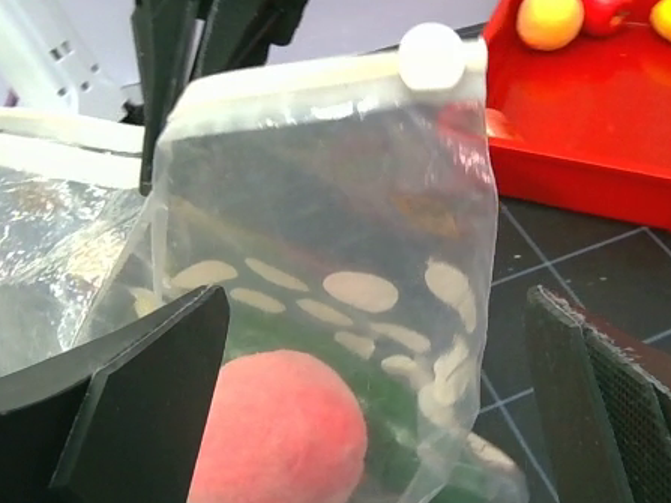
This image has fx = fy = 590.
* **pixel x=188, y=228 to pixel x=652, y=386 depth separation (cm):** 10.2
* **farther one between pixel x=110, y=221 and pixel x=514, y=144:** pixel x=514, y=144
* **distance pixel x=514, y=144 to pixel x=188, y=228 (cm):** 40.6
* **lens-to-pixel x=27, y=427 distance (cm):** 7.0
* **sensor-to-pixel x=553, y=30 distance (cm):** 70.4
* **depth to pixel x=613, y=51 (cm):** 73.1
